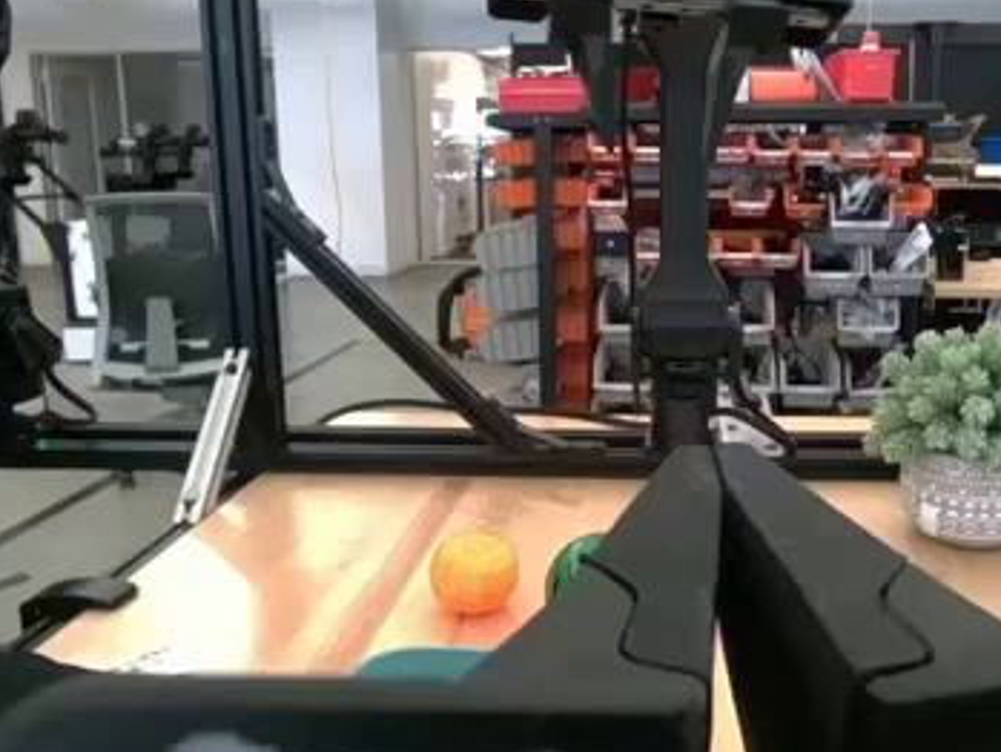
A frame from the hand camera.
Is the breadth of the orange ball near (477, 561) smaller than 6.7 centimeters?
Yes
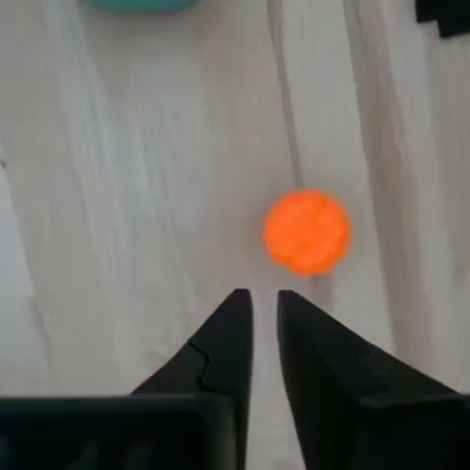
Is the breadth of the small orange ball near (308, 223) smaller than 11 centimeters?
Yes
